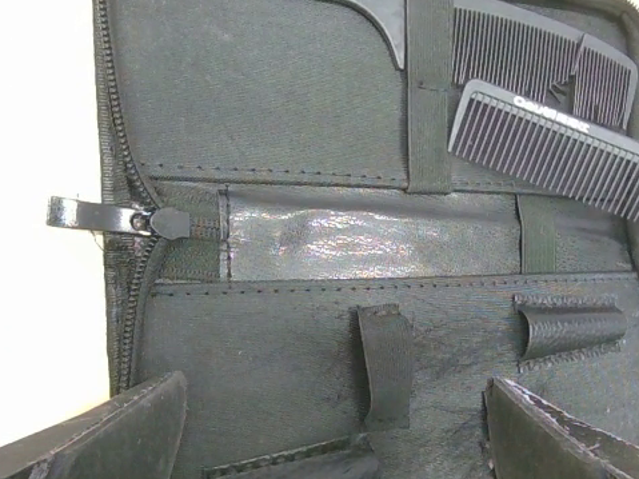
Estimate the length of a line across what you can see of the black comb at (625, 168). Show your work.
Physical span ≈ 3.0 cm
Edge pixels: (609, 211), (636, 141)
Span in pixels = √((636 - 609)² + (211 - 141)²) = 75 px
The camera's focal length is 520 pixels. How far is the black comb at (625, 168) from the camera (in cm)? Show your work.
Depth = focal length · physical span / span in pixels = 520 · 3.0 / 75 = 20.8 cm
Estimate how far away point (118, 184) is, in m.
0.148
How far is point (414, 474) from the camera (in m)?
0.176
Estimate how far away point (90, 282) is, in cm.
14.9
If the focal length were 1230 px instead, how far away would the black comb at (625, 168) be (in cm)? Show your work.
Depth = focal length · physical span / span in pixels = 1230 · 3.0 / 75 = 49.2 cm
